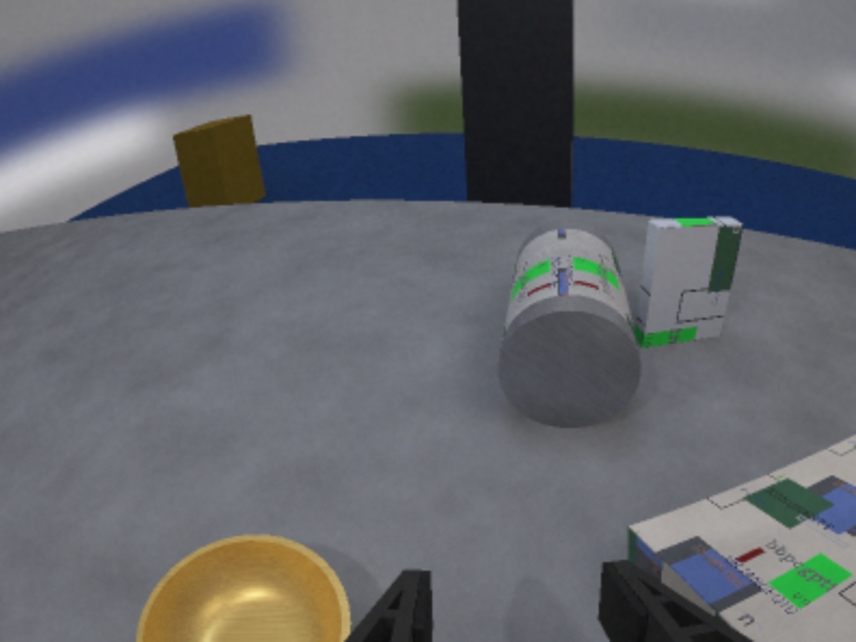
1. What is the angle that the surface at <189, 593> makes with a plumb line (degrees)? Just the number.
31
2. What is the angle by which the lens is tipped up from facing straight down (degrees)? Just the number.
60
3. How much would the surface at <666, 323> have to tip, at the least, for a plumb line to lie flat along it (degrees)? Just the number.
0
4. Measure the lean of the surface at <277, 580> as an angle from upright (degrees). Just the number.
43
